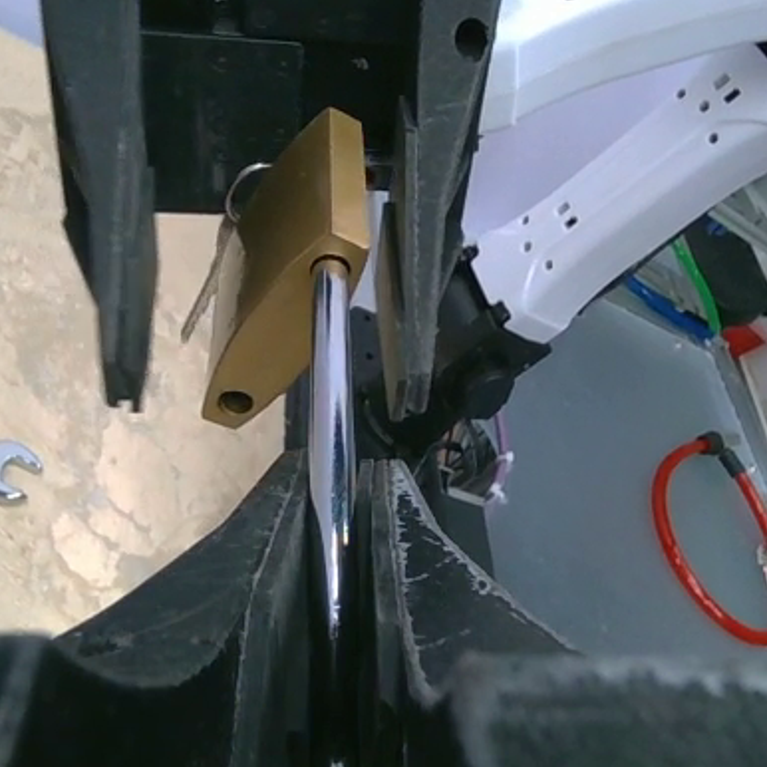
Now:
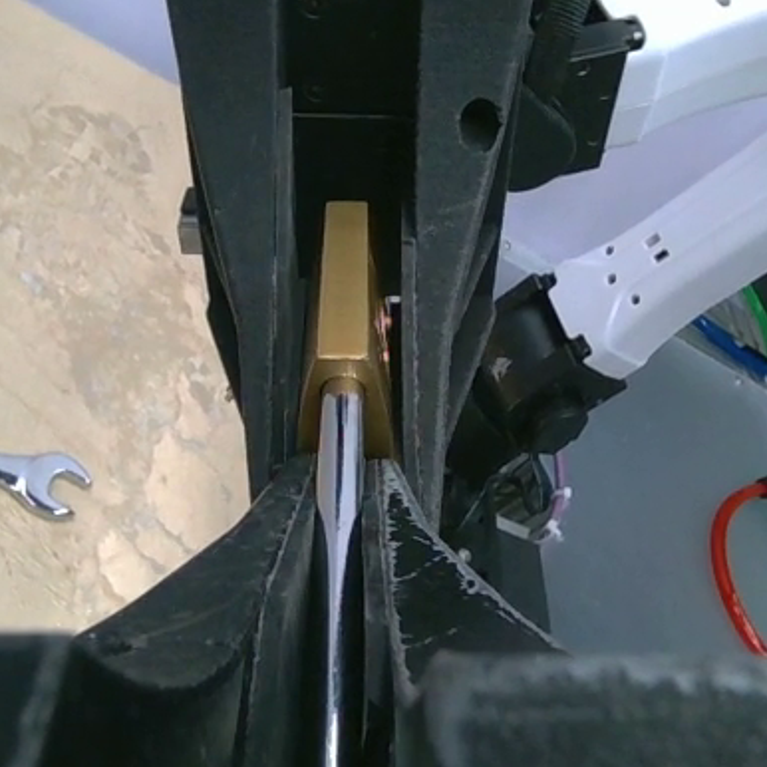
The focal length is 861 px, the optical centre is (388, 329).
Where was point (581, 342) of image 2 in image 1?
[501, 308]
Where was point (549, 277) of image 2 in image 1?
[472, 248]
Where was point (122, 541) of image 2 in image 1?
[75, 521]
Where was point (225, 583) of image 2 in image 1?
on the gripper
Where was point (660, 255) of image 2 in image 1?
[570, 222]
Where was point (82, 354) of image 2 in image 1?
[28, 347]
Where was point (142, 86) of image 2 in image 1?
hidden
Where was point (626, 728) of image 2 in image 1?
on the gripper
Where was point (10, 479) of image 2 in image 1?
out of view
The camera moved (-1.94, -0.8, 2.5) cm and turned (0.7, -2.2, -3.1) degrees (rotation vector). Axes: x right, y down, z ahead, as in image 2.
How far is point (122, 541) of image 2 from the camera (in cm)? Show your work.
Match in image 1: (75, 521)
Lens distortion: small
Without the rotation = (75, 521) rotated by (-0.7, 2.2, 3.1) degrees = (101, 513)
Disparity in y = 513 - 541 = -28 px
Pixels from centre = 513 - 329 = 184 px
Depth = (focal length * move down - pixels from centre * move ahead) / disparity = (861 * (-0.8) - 184 * 2.5) / (-28) = (-688.8 - 460) / (-28) = -1148.8 / (-28) = 41.0 cm
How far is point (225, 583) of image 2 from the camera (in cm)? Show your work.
Match in image 1: it moves with the camera, so can't triangulate
Depth by eye ~ 8.6 cm
